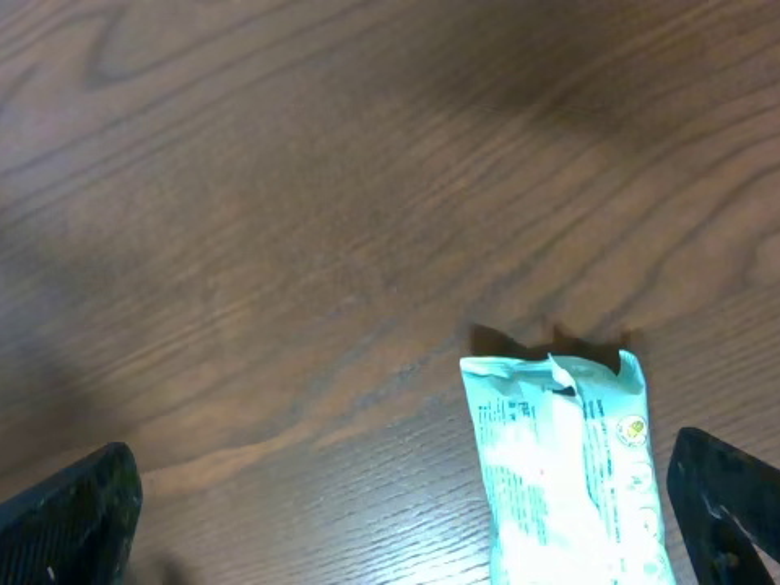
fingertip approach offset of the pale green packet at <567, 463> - 9.7 centimeters
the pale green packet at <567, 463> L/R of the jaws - right
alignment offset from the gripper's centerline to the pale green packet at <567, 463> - 7.3 centimeters to the right, 8.5 centimeters down
